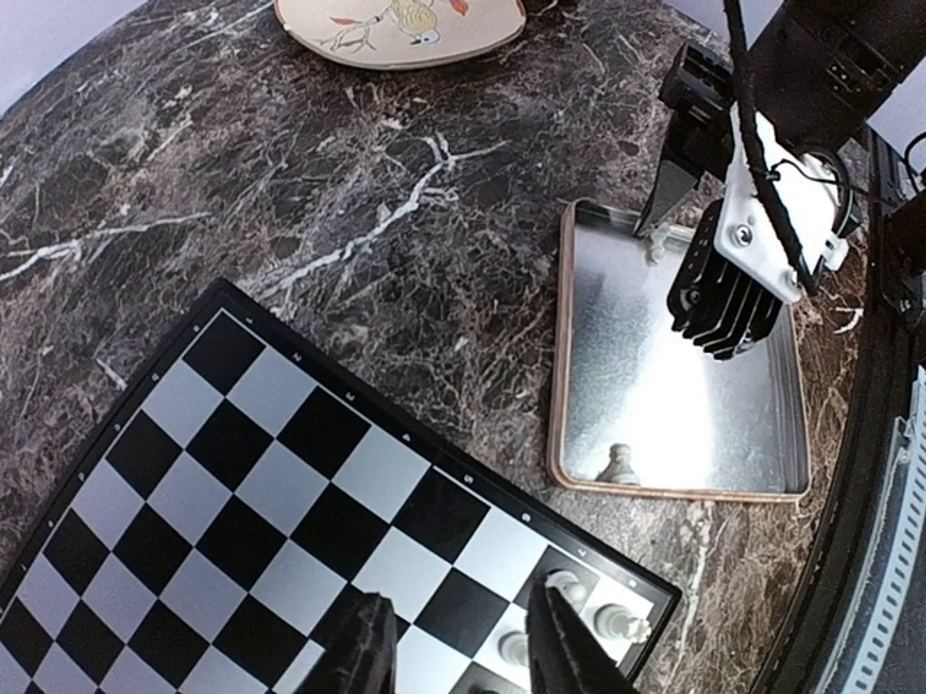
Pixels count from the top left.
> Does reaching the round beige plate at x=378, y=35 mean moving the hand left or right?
Hmm, left.
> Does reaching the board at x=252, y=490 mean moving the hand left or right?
Hmm, left.
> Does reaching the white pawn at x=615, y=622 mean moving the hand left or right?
Hmm, right.
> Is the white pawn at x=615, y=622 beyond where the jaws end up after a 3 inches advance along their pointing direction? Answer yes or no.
No
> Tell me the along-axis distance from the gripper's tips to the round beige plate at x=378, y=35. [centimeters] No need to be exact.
Still 33 centimeters.
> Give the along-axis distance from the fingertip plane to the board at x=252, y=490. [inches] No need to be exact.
Something like 4 inches.
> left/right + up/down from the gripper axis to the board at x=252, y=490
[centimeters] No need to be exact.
Aligning the claw with the board at x=252, y=490 in the gripper's own frame takes 9 centimeters left and 5 centimeters down.
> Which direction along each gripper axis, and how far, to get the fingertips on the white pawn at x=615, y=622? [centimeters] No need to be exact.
Go 7 centimeters right, 10 centimeters down and 6 centimeters forward.
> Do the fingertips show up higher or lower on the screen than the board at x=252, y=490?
The fingertips are lower in the camera image.
